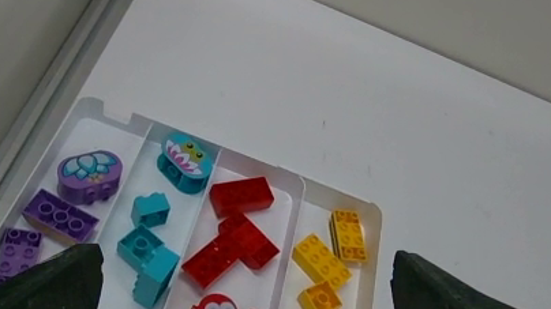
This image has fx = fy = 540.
Input: How long is the purple lego at x=64, y=222 in actual size in centimeters?
Output: 6.4cm
Input: Please compute the straight-line distance between the purple lego at x=64, y=222 and the purple brick at x=22, y=245. In centimeters, please.
Output: 4.1cm
